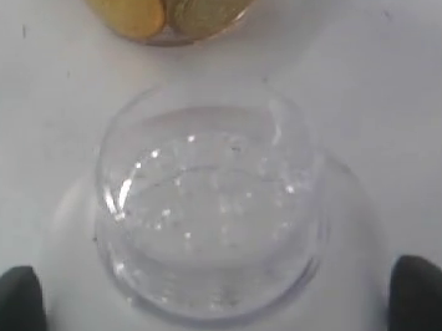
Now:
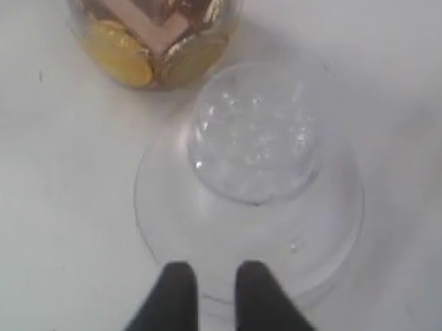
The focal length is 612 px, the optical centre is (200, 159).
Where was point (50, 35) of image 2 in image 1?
out of view
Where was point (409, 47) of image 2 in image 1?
out of view
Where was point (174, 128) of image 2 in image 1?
[193, 88]
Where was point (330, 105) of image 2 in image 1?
[396, 58]
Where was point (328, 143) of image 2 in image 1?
[396, 104]
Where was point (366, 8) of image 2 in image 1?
out of view
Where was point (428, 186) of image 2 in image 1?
out of view
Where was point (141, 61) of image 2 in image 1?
out of view
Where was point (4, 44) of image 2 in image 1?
out of view
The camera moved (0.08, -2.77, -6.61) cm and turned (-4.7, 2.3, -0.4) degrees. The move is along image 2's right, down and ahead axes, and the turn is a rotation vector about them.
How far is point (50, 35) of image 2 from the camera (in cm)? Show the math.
In image 1: out of view, so can't triangulate
Depth by eye ~ 29.9 cm
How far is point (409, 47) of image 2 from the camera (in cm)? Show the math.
In image 1: out of view, so can't triangulate
Depth by eye ~ 29.9 cm
